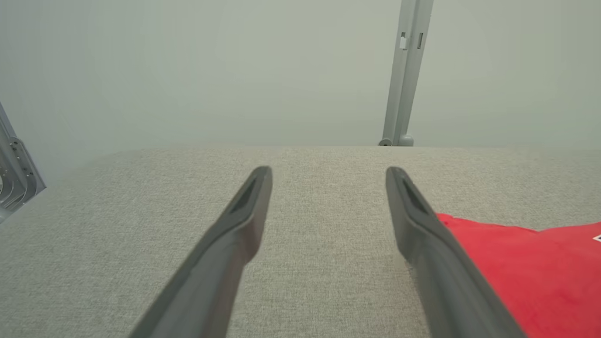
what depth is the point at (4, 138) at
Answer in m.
0.761
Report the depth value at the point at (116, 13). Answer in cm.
61.6
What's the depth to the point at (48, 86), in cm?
70.2
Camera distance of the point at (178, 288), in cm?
6.5
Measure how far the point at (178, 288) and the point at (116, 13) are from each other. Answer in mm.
755
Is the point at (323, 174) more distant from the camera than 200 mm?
Yes.
